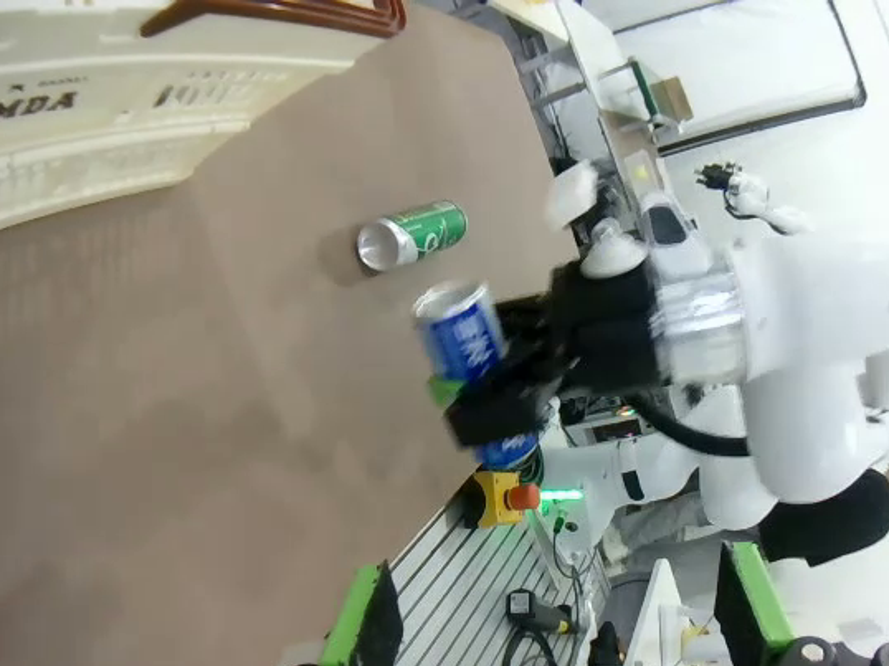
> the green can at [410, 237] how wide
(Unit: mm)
48 mm
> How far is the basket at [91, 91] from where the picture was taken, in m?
0.172 m
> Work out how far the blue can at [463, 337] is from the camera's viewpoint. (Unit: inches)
15.0 in
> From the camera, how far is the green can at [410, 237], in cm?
51.6 cm
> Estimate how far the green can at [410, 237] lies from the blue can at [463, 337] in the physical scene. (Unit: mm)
185 mm
